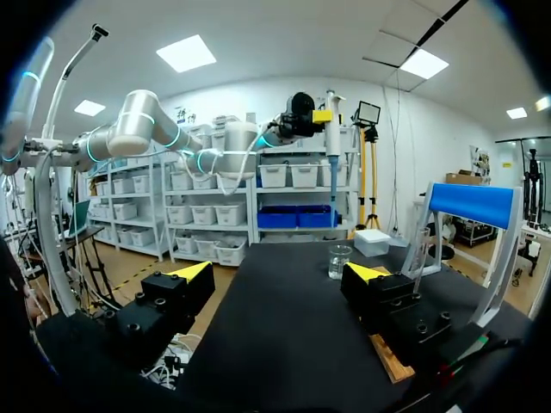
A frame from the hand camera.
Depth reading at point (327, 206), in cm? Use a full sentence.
In this image, the depth of point (327, 206) is roughly 232 cm.
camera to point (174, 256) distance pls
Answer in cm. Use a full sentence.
The depth at point (174, 256) is 210 cm.
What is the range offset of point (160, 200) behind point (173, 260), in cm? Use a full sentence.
Taking point (173, 260) as the reference, point (160, 200) is farther away by 38 cm.
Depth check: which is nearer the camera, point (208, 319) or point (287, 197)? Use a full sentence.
Between point (208, 319) and point (287, 197), the one closer to the camera is point (208, 319).
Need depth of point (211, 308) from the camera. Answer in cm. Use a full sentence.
The range from the camera to point (211, 308) is 127 cm.
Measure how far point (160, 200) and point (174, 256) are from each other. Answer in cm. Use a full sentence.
The distance of point (160, 200) from point (174, 256) is about 98 cm.
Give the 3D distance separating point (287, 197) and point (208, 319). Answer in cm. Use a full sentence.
A string stretched from point (287, 197) to point (208, 319) would measure 176 cm.
